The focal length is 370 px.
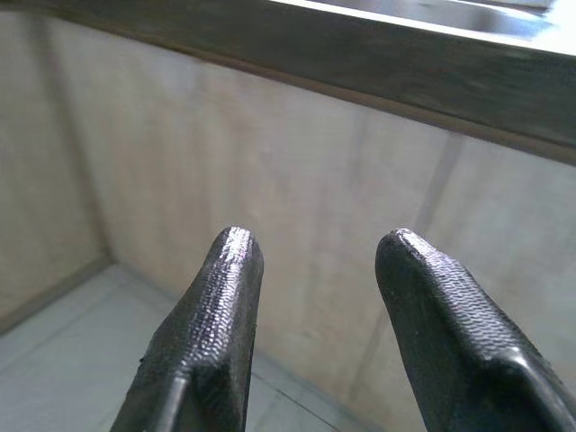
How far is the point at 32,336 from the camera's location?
3.049 feet

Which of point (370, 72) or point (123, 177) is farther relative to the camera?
point (123, 177)

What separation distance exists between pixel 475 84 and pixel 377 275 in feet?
1.085

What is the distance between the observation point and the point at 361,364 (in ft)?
2.354

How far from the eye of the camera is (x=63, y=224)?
940 mm

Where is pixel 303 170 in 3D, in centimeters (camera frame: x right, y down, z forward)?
(2.6, -6.3, 54.7)

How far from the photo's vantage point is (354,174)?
50.0 centimetres

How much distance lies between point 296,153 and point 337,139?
73 millimetres

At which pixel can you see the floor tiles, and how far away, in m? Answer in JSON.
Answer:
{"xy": [63, 352], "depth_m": 0.899}

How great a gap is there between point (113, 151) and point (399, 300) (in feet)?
2.898

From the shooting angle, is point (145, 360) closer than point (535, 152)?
Yes

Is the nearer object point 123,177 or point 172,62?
point 172,62

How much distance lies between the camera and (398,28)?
1.215 ft

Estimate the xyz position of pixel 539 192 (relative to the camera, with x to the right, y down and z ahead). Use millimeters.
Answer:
(270, -22, 388)

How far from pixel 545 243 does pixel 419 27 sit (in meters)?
0.275

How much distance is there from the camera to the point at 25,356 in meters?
0.890

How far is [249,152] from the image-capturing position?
592 mm

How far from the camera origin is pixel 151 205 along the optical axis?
0.859 m
